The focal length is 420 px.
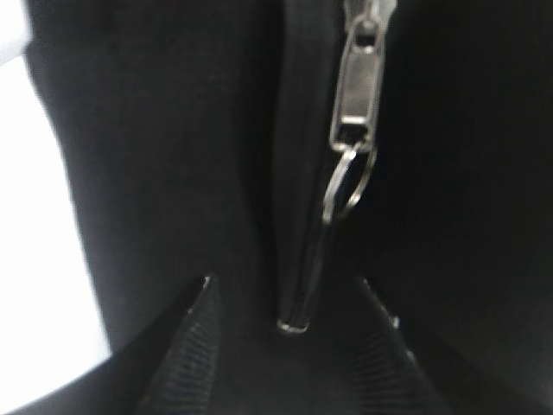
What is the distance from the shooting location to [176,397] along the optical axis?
79 millimetres

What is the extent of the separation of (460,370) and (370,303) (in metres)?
0.028

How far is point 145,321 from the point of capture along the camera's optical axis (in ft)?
0.502

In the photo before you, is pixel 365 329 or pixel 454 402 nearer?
pixel 454 402

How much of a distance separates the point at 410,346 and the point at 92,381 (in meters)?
0.057

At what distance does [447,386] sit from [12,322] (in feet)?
0.502

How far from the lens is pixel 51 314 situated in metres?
0.157

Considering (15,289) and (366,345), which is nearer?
(366,345)

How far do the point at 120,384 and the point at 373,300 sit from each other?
5.8cm

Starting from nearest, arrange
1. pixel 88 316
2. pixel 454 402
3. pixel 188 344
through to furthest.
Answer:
1. pixel 454 402
2. pixel 188 344
3. pixel 88 316

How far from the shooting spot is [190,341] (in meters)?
0.089

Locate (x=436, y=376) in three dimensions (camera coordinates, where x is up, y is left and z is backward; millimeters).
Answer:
(-30, -27, -72)

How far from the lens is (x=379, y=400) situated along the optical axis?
9.2 centimetres

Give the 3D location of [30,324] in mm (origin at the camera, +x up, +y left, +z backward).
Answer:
(-47, 91, -156)

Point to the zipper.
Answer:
[355,104]

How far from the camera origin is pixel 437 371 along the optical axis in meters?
0.074

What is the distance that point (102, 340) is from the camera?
0.510 ft

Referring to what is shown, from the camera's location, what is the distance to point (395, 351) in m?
0.082
